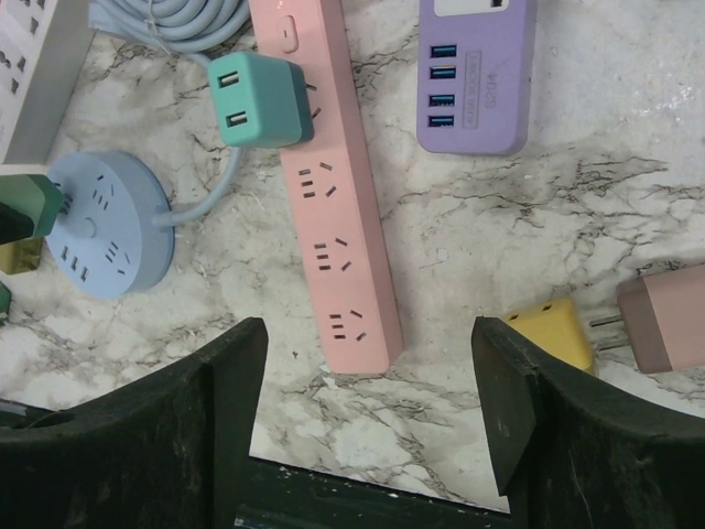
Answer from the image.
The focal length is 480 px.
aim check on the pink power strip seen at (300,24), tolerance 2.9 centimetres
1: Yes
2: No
2
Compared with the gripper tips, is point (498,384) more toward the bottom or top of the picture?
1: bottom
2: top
1
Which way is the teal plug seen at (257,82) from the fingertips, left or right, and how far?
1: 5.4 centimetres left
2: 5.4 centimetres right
1
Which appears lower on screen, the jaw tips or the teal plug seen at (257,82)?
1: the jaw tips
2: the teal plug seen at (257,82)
1
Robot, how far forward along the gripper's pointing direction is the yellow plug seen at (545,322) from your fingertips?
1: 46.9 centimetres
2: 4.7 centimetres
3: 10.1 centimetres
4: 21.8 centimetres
2
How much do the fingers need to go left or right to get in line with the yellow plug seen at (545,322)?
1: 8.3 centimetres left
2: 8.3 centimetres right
2
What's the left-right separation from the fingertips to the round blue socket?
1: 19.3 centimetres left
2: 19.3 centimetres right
1
